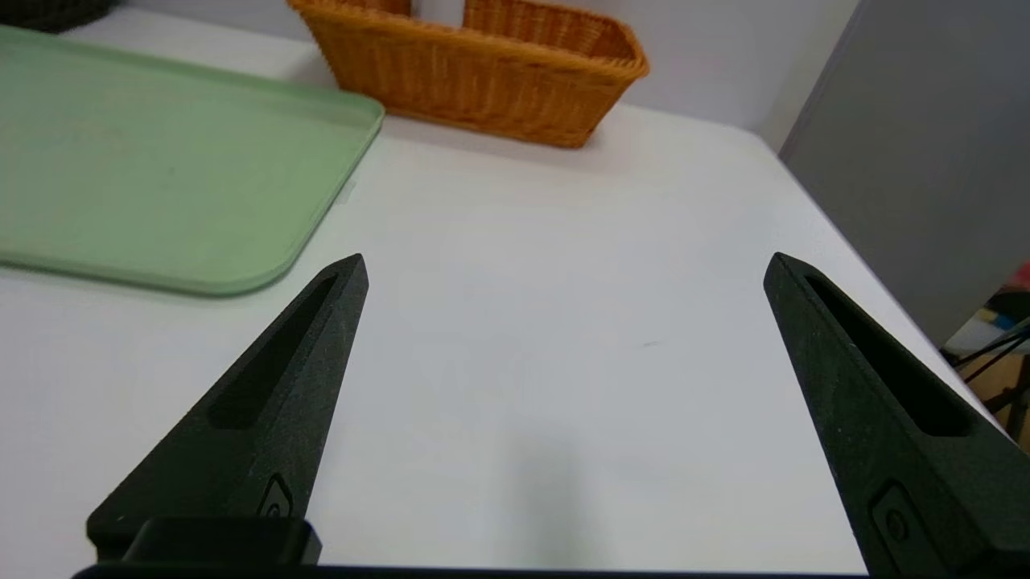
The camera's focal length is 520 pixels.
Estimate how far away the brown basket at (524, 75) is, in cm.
41.0
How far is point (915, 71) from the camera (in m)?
0.611
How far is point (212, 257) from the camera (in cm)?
27.9
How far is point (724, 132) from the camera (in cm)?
59.3
